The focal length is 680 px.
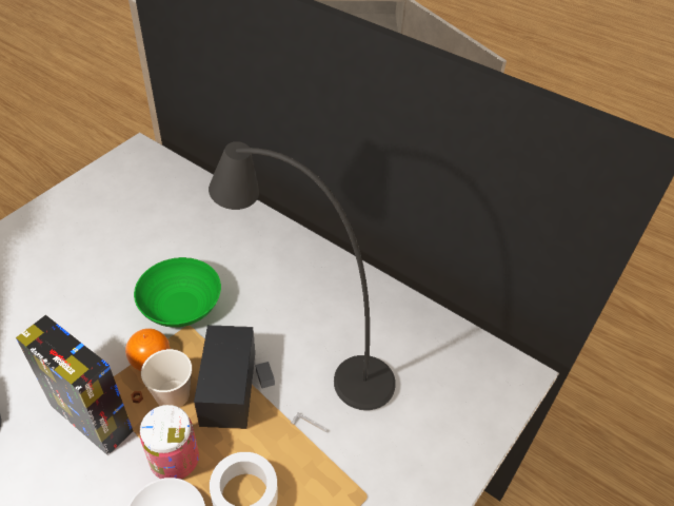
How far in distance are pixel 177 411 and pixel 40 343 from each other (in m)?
0.242

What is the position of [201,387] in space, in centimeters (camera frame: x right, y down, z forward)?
(-23.1, 22.9, 114.4)

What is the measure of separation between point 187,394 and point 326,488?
0.976ft

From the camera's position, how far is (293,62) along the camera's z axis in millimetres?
1361

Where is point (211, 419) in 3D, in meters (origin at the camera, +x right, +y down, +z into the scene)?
(-0.219, 0.288, 1.166)

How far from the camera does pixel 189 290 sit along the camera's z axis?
139.2 centimetres

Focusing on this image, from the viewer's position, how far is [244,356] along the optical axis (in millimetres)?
1191

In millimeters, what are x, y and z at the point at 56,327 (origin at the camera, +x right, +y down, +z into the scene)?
(-451, 120, 1064)

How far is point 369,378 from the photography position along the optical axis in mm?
1255

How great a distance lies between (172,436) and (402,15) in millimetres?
1645

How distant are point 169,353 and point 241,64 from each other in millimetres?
651

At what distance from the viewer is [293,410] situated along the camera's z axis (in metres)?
1.223

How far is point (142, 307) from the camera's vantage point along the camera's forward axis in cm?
132.1

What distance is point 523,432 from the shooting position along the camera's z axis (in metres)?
1.612

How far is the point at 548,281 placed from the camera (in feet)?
4.231

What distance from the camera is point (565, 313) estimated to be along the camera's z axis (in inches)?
51.60
